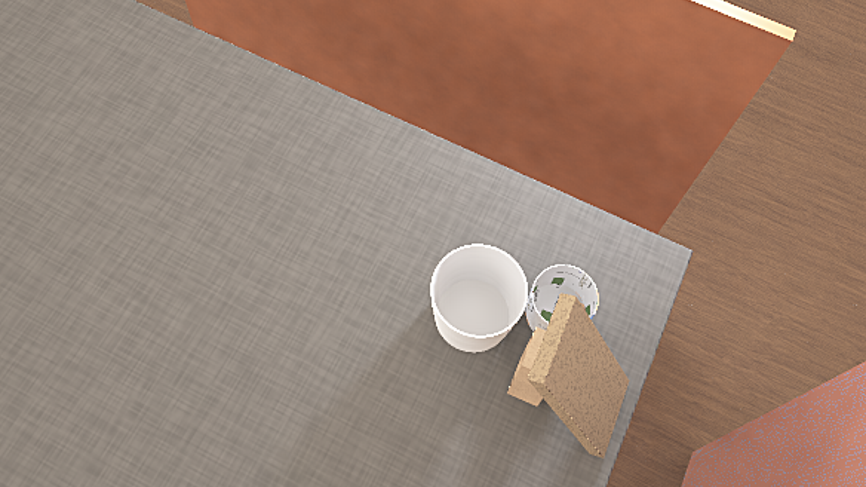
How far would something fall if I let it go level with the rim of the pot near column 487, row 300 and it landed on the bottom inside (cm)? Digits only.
9.2
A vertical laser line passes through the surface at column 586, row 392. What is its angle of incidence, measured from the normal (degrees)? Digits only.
61
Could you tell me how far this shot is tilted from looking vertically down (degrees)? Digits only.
22
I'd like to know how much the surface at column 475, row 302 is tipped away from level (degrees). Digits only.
0
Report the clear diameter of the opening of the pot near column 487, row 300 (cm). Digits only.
10.7
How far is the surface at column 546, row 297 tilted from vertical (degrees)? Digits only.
90
